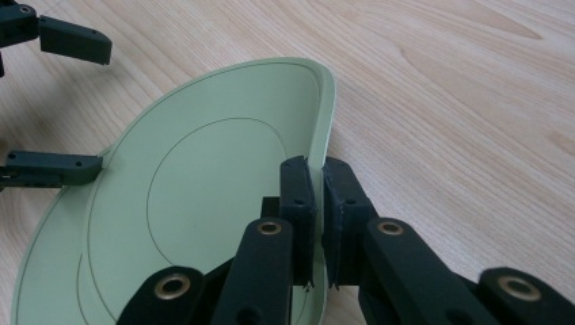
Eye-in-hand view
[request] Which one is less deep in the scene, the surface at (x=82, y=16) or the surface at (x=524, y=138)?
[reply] The surface at (x=524, y=138).
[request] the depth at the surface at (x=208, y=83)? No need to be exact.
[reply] Approximately 0.18 metres.
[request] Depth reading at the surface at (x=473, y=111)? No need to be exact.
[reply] Approximately 0.16 metres.
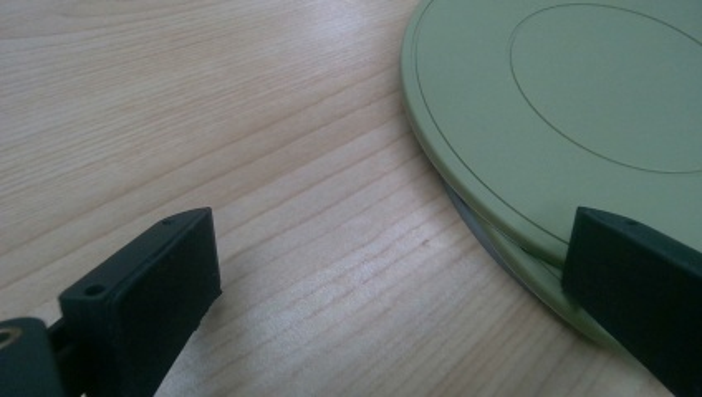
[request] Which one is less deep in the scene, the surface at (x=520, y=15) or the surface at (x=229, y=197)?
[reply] The surface at (x=229, y=197).
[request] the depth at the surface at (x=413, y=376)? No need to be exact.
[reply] Approximately 0.09 metres.
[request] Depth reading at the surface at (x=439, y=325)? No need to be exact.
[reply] Approximately 0.10 metres.
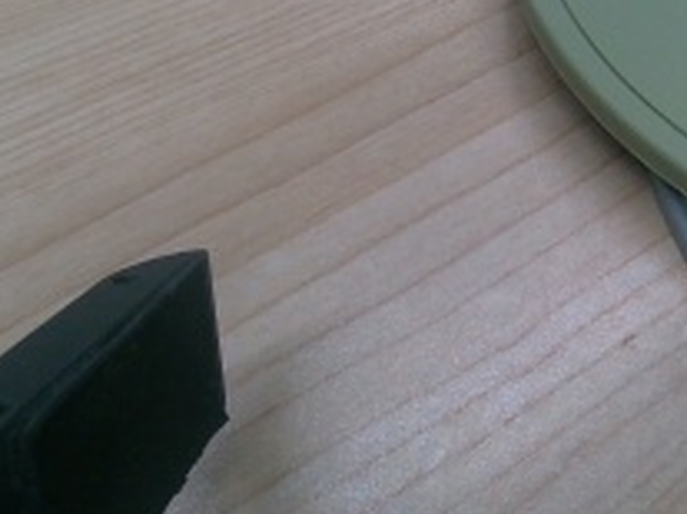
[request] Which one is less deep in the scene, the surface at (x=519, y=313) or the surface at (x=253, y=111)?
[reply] The surface at (x=519, y=313).
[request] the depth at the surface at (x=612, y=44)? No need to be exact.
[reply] Approximately 0.11 metres.
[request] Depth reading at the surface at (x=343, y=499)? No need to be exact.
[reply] Approximately 0.10 metres.
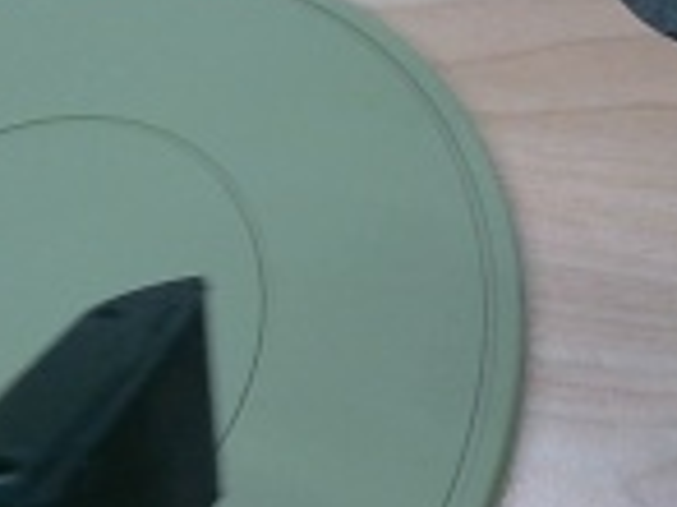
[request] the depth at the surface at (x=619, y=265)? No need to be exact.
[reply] Approximately 0.15 metres.
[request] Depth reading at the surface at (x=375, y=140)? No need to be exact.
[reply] Approximately 0.17 metres.
